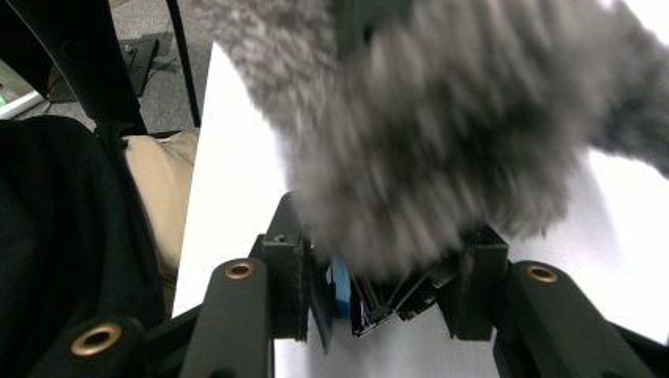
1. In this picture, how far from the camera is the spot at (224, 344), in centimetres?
4.8 centimetres
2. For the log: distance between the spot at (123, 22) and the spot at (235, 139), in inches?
60.8 inches
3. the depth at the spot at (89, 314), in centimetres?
18.3 centimetres
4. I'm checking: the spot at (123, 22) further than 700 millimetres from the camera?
Yes
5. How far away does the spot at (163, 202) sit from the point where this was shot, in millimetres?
252 millimetres
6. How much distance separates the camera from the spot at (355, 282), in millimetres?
82 millimetres
